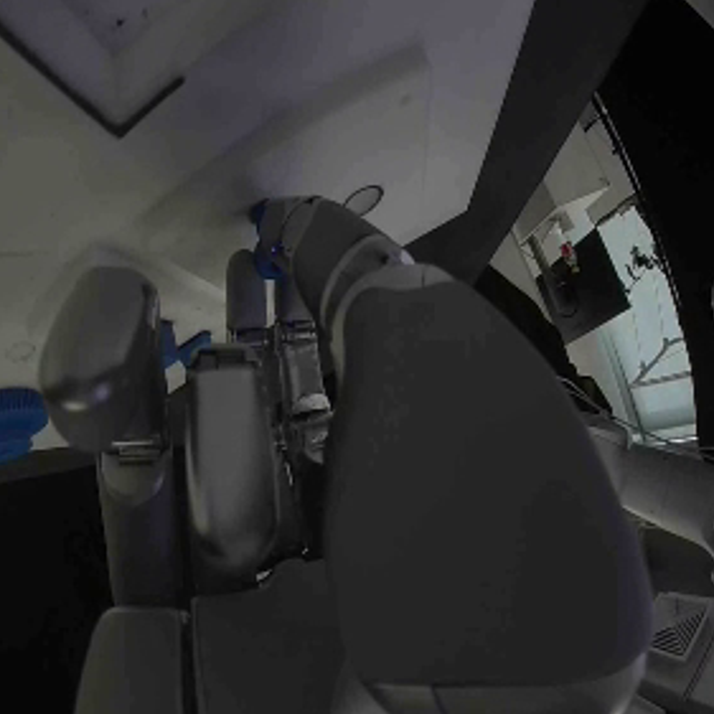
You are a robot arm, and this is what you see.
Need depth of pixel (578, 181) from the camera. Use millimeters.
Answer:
1316
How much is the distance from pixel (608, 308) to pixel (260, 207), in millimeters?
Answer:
1811
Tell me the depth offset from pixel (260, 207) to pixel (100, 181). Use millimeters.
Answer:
-43
